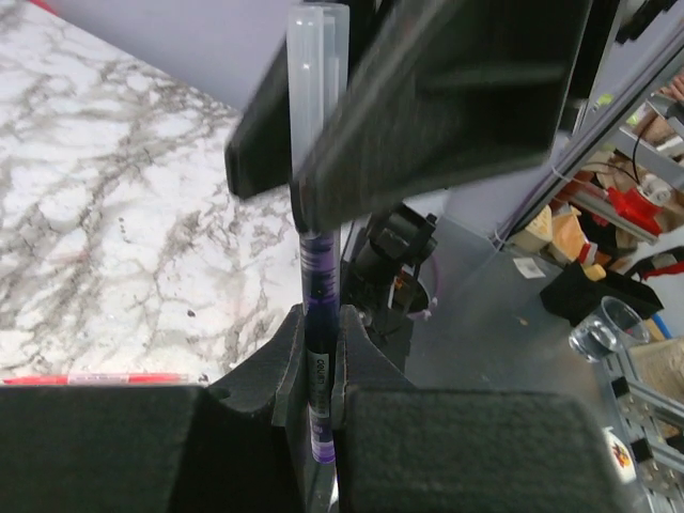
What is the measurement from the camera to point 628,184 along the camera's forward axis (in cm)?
132.1

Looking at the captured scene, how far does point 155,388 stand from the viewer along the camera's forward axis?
1.35 inches

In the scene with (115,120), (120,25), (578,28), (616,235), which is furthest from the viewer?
(616,235)

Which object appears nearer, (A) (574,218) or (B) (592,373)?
(B) (592,373)

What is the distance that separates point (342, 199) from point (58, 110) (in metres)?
0.684

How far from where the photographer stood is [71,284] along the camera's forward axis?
0.428 metres

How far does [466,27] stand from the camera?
0.083 m

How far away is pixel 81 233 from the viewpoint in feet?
1.550

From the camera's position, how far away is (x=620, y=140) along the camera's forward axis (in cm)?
70.2

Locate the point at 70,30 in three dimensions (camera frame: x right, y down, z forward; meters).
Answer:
(-0.488, -0.409, 0.733)

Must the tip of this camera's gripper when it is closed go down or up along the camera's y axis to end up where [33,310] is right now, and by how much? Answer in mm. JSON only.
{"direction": "down", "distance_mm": 28}

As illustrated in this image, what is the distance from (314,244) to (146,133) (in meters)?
0.646

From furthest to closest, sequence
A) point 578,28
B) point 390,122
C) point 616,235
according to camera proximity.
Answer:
point 616,235 > point 578,28 > point 390,122

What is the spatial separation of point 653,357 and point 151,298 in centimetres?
132.8

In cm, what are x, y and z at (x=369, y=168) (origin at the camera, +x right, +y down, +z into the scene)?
(0.4, -1.8, 7.9)

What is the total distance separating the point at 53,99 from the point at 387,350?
0.593 meters

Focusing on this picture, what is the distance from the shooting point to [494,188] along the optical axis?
2.658 feet

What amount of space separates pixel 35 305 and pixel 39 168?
0.205 m

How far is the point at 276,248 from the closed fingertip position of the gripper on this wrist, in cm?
45.0

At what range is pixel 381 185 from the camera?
0.082 m

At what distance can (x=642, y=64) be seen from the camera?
2.043ft

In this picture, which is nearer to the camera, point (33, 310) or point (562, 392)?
point (33, 310)

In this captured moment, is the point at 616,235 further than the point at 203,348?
Yes

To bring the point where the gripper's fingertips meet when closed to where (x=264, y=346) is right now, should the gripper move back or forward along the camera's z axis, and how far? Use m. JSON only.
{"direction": "back", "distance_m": 0.047}

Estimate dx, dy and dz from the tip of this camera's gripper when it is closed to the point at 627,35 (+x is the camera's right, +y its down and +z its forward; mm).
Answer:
(153, -136, 66)

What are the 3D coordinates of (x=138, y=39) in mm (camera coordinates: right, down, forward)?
(-388, -417, 776)

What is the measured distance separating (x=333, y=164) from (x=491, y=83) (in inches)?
1.88
